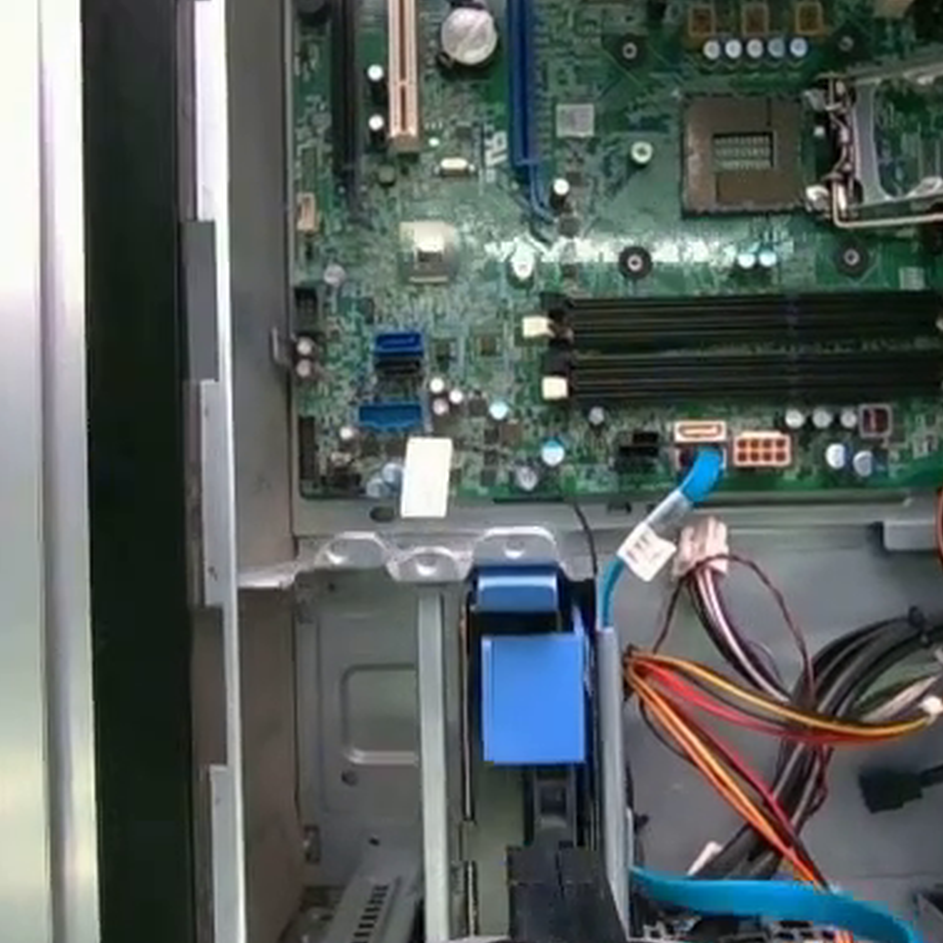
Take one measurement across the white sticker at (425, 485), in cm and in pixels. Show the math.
Physical span ~ 2.5 cm
Edges: (422, 517), (431, 437)
Apparent span = sqrt((431 - 422)**2 + (517 - 437)**2) = 81 px
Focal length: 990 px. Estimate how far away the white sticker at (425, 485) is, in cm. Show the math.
Distance from the camera = focal length * physical span / apparent span = 990 * 2.5 / 81 = 30.6 cm
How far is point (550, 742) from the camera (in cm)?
20.2
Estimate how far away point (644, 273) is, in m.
0.342
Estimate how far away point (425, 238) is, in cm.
34.4
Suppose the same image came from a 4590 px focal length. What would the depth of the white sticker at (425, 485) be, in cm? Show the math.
Distance from the camera = focal length * physical span / apparent span = 4590 * 2.5 / 81 = 141.7 cm
